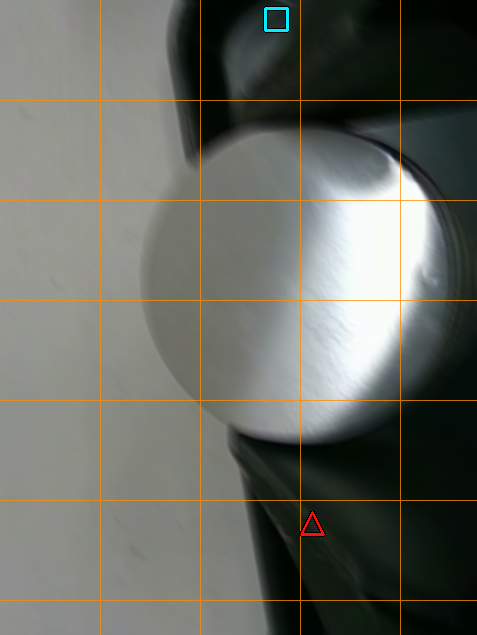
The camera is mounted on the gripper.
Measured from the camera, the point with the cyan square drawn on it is 0.29 meters away.
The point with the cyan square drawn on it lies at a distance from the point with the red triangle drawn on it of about 0.24 meters.
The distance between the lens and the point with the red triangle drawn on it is 0.10 meters.
